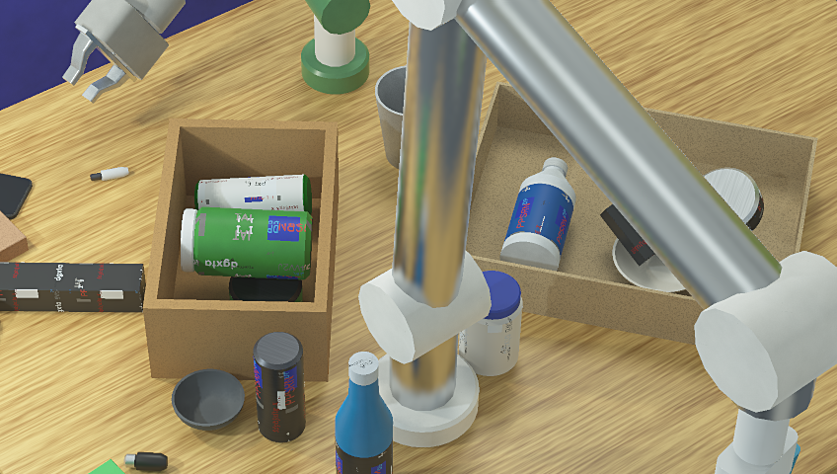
closest to lens, the plug at (146, 461) or the spot at (281, 69) = The plug at (146, 461).
closest to lens, the bowl at (207, 399) or the spot at (728, 463) = The spot at (728, 463).
closest to lens, the spot at (682, 236) or the spot at (350, 337) = The spot at (682, 236).
closest to lens, the can at (279, 386) or the spot at (692, 133) = The can at (279, 386).
sensor-to-spot at (793, 421) distance = 2.32 metres.
the spot at (486, 321) z-depth = 2.29 metres.
est. distance the spot at (682, 236) to the can at (279, 386) = 0.64 metres.
